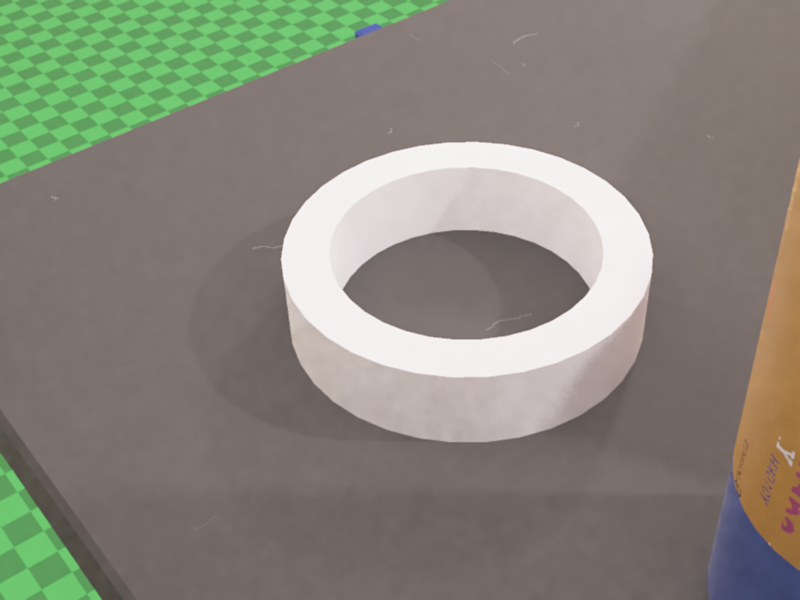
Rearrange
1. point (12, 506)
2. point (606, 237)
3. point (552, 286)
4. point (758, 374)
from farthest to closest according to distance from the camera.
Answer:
point (12, 506) > point (552, 286) > point (606, 237) > point (758, 374)

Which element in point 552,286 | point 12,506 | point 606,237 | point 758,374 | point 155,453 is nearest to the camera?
point 758,374

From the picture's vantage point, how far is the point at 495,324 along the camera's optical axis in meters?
0.342

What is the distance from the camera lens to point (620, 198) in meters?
0.345

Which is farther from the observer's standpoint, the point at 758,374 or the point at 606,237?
the point at 606,237

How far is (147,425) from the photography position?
1.043ft

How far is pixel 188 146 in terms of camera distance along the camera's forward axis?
1.366 ft

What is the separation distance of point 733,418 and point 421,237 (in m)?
0.113

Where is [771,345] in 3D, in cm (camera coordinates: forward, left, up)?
(21.6, -6.7, -0.8)

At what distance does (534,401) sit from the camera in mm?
303

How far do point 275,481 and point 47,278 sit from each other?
11.2 centimetres

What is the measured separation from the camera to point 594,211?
34.1 cm

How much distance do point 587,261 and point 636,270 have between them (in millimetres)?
30

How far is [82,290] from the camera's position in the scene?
0.360 meters

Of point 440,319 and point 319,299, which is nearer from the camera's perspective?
point 319,299

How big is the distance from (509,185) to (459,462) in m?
0.096

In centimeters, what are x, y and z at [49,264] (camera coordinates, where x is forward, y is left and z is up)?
(37.0, 10.9, 1.1)

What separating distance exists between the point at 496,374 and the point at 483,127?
14.8cm

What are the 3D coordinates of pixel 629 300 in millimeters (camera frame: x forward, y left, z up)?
(312, -60, 0)

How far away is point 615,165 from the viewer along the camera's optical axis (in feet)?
1.308

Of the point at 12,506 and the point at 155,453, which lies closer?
the point at 155,453

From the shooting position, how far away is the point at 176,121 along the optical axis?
429 mm

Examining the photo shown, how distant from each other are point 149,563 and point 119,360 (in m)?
0.072
